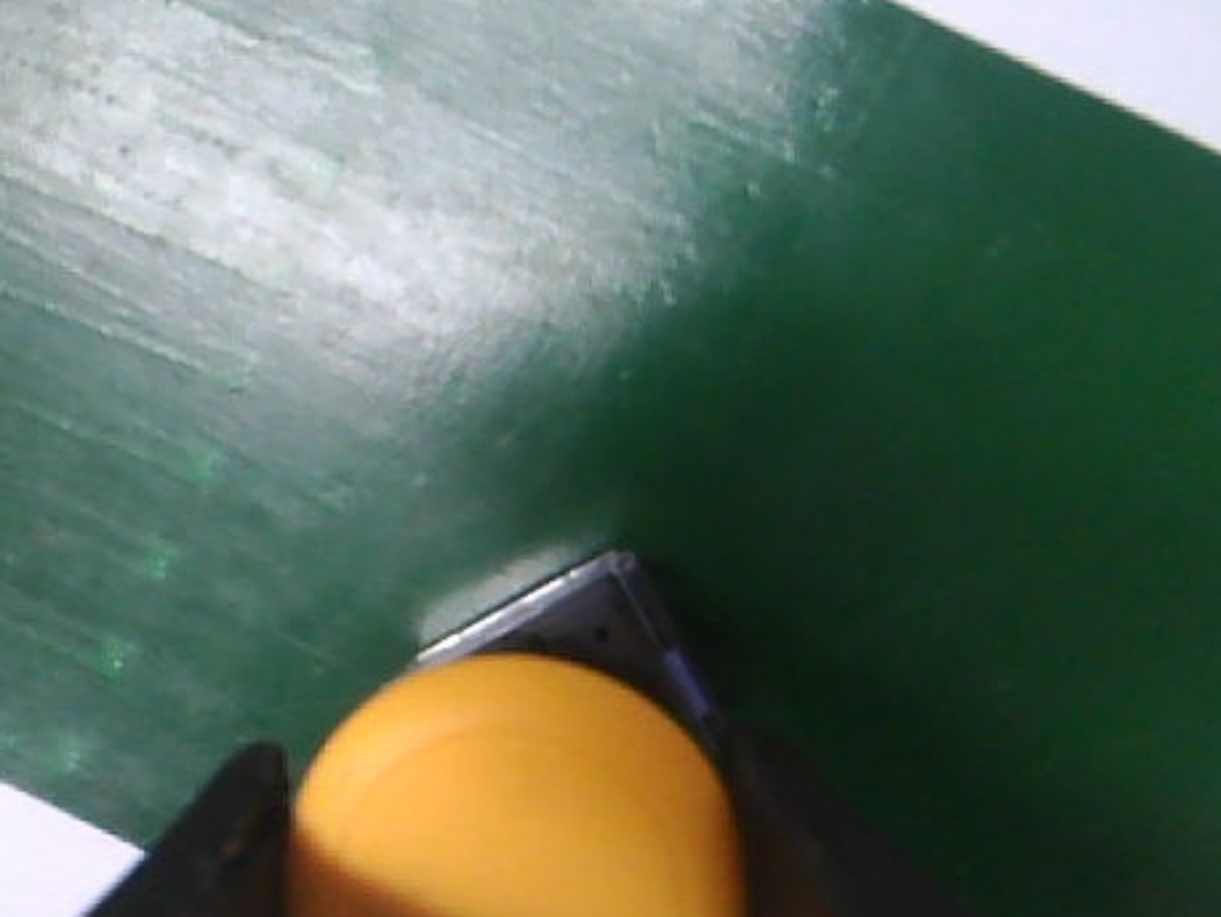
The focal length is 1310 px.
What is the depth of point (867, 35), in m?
0.171
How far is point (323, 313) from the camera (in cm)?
17.9
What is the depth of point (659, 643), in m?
0.149
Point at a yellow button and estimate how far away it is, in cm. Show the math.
Location: (515, 875)
Edges: (291, 887), (742, 887)
Apparent size = 742 - 291 = 451 px
True size ≈ 3.4 cm
Depth = focal length · true size / apparent size = 1310 · 3.4 / 451 = 9.9 cm
